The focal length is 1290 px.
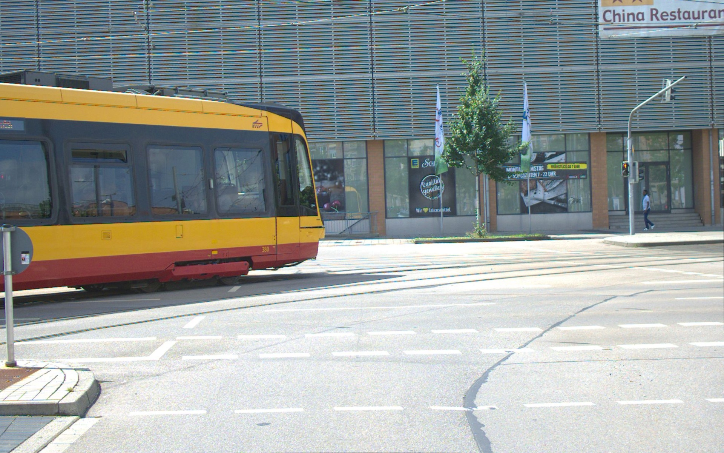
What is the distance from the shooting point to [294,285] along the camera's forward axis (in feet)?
74.8

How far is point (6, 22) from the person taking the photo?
205 feet

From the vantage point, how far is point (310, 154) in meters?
25.1

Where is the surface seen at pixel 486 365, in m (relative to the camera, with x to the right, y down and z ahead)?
(1.14, 1.28, 11.56)

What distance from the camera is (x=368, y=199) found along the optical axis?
205 feet

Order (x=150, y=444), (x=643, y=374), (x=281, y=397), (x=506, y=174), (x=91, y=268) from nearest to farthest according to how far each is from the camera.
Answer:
1. (x=150, y=444)
2. (x=281, y=397)
3. (x=643, y=374)
4. (x=91, y=268)
5. (x=506, y=174)

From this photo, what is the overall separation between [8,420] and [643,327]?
775 cm

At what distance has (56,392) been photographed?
30.9 ft

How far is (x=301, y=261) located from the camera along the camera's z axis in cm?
2445

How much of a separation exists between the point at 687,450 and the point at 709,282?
13410mm

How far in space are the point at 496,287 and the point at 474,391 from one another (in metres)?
10.5

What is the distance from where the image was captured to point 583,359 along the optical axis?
1175 centimetres

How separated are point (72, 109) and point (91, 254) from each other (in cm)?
223

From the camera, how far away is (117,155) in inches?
931

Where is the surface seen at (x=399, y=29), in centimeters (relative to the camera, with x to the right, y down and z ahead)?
(193, -915, 6186)

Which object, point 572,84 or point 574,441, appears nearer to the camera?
point 574,441

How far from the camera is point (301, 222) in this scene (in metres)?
24.4

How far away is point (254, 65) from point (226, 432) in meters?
54.5

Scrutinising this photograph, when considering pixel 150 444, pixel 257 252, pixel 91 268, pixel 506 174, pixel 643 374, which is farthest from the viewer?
pixel 506 174

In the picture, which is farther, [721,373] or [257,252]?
[257,252]

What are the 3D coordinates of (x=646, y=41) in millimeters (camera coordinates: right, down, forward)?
(13614, -8489, 61199)

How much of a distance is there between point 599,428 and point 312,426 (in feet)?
6.17

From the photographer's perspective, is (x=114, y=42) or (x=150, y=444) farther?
(x=114, y=42)
